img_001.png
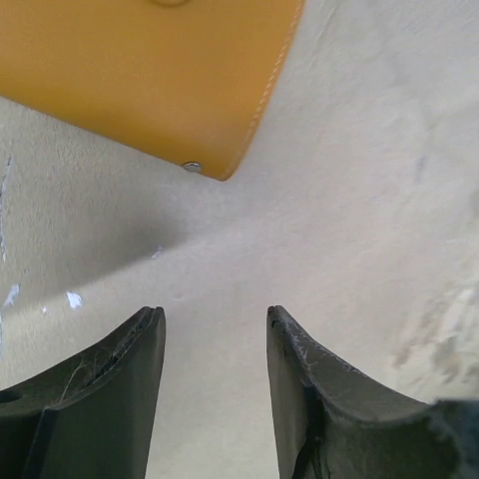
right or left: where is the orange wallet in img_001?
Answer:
left
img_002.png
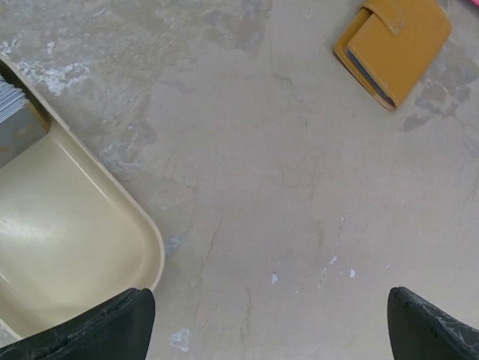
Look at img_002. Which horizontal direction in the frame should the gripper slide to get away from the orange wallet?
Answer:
left
